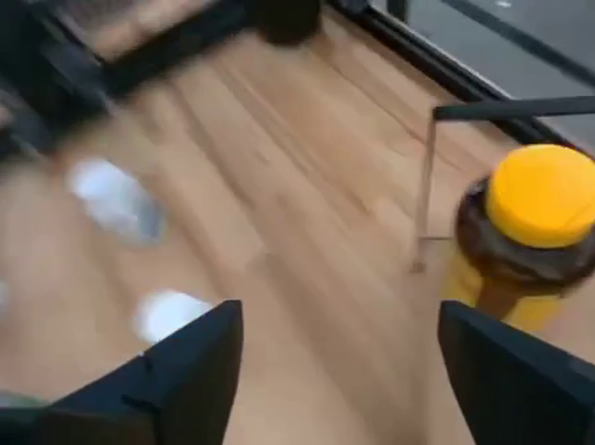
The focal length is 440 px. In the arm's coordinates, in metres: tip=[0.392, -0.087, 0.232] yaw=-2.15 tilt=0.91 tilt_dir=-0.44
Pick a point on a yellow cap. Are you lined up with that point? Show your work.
Yellow cap: pixel (550, 188)
Going straight down, the gripper lands at: (376, 438)
Offset right in the image ≈ 0.085 m
Offset up in the image ≈ 0.076 m
Image right, in the arm's axes = (cos(yaw), sin(yaw)) = (cos(-2.15), sin(-2.15)) = (-0.547, -0.837)
Image up, in the arm's axes = (-sin(yaw), cos(yaw)) = (0.837, -0.547)
Move = offset right × image right + offset up × image up = 0.085 × (-0.547, -0.837) + 0.076 × (0.837, -0.547) = (0.017, -0.113) m
Goal = tip + move = (0.392, -0.087) + (0.017, -0.113) = (0.409, -0.200) m
Distance to move = √(0.017² + (-0.113)²) = 0.114 m
Lined up (within 0.02 m)? 0.114 ≥ 0.02, so no
